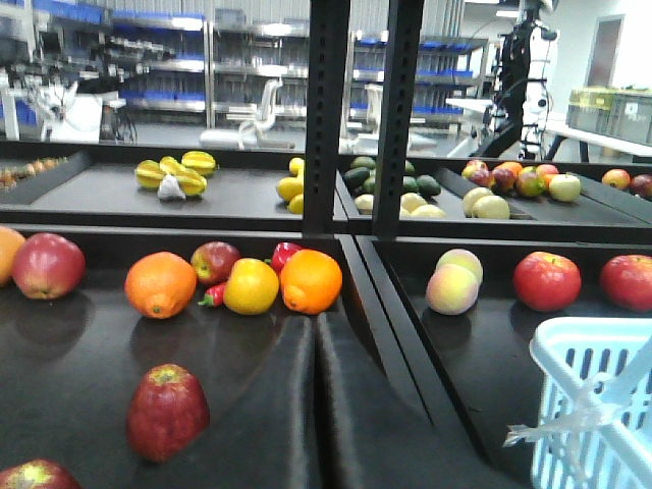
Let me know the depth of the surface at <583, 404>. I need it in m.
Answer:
0.339
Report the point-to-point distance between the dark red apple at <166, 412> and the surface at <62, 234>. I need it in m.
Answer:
0.517
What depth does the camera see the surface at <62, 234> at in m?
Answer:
0.838
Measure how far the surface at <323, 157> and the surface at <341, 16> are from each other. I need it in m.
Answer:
0.226
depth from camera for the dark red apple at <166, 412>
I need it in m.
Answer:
0.435
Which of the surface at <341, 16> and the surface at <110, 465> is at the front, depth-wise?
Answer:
surface at <110, 465>
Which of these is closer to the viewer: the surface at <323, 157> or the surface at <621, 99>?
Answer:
surface at <323, 157>
